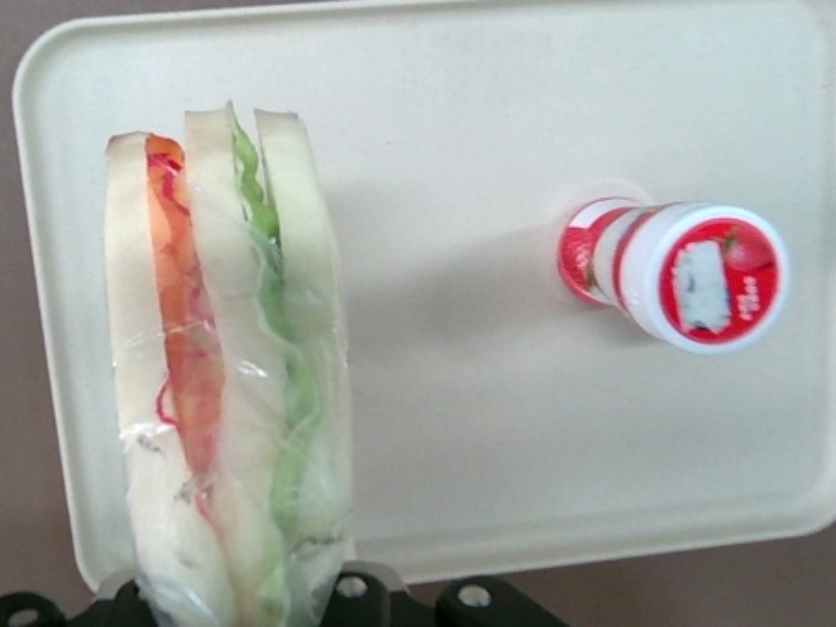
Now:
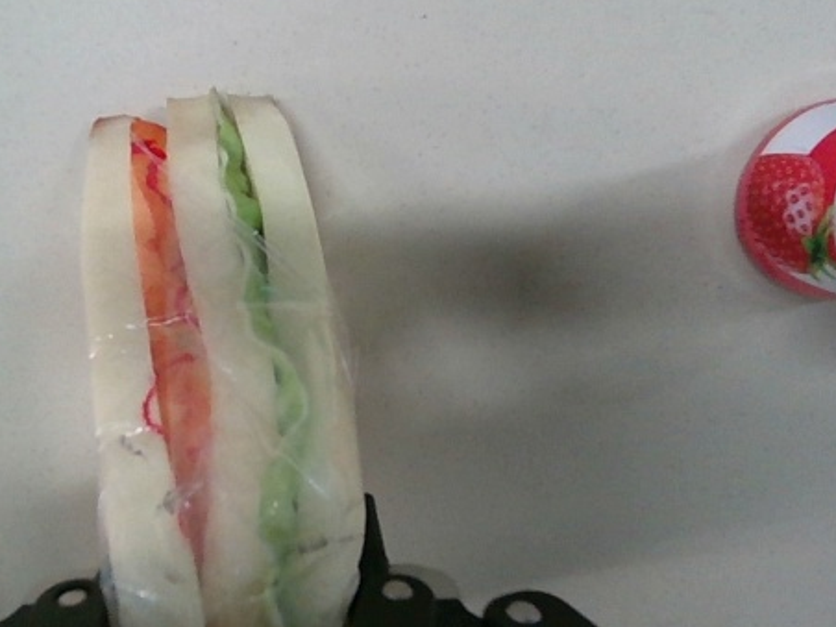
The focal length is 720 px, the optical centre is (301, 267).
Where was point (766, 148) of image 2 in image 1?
[571, 223]
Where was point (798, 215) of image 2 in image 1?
[581, 260]
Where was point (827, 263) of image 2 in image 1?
[594, 287]
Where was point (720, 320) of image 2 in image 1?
[549, 318]
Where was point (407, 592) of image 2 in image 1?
on the gripper
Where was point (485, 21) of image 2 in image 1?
[422, 147]
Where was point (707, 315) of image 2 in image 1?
[542, 315]
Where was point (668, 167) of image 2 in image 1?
[520, 231]
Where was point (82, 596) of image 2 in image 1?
on the gripper
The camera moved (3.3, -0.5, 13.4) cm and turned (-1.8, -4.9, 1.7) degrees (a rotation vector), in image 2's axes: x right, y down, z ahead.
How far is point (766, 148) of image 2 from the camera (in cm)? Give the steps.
In image 1: (571, 223)
Lens distortion: small
With the camera's turn undone = (571, 223) rotated by (1.8, 4.9, -1.7) degrees = (643, 189)
Disparity in x = 643 - 766 = -123 px
Pixels from centre = 643 - 301 = 342 px
Depth = (focal length · move right - pixels from centre · move ahead) / disparity = (720 · 3.3 - 342 · 13.4) / (-123) = (2376 - 4582.8) / (-123) = -2206.8 / (-123) = 17.9 cm
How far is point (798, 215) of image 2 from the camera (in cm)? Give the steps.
In image 1: (581, 260)
Lens distortion: small
With the camera's turn undone = (581, 260) rotated by (1.8, 4.9, -1.7) degrees = (654, 227)
Disparity in x = 654 - 798 = -144 px
Pixels from centre = 654 - 301 = 353 px
Depth = (focal length · move right - pixels from centre · move ahead) / disparity = (720 · 3.3 - 353 · 13.4) / (-144) = (2376 - 4730.2) / (-144) = -2354.2 / (-144) = 16.3 cm
